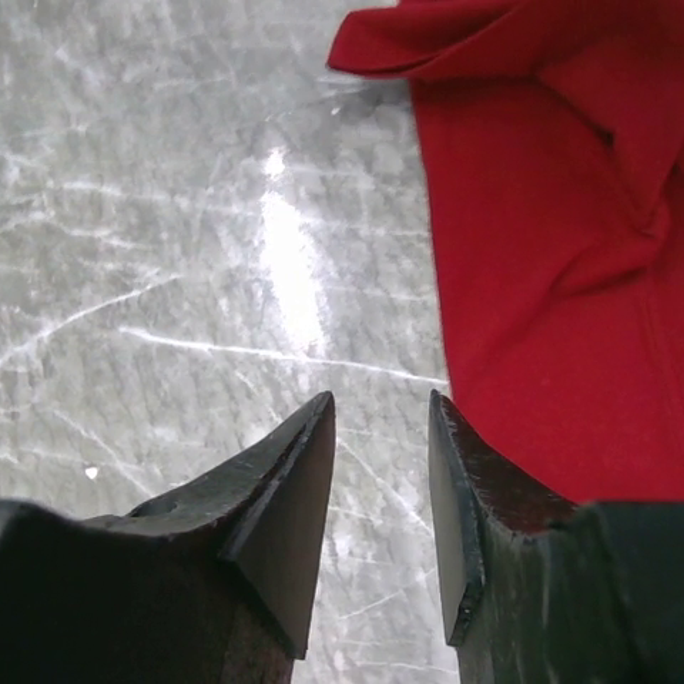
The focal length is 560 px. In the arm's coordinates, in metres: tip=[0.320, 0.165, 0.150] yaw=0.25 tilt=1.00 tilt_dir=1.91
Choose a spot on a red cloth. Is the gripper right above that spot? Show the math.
Red cloth: at (633, 157)
Spot straight below the gripper: (431, 406)
Error right in the image ≈ 0.099 m
Error up in the image ≈ 0.118 m
Image right, in the arm's axes = (cos(yaw), sin(yaw)) = (cos(0.25), sin(0.25)) = (0.969, 0.247)
Image up, in the arm's axes = (-sin(yaw), cos(yaw)) = (-0.247, 0.969)
Move = error right × image right + error up × image up = 0.099 × (0.969, 0.247) + 0.118 × (-0.247, 0.969) = (0.067, 0.139) m
Target = tip + move = (0.320, 0.165) + (0.067, 0.139) = (0.387, 0.304) m
Length of the move = √(0.067² + 0.139²) = 0.154 m
Lined up (within 0.02 m)? 0.154 ≥ 0.02, so no
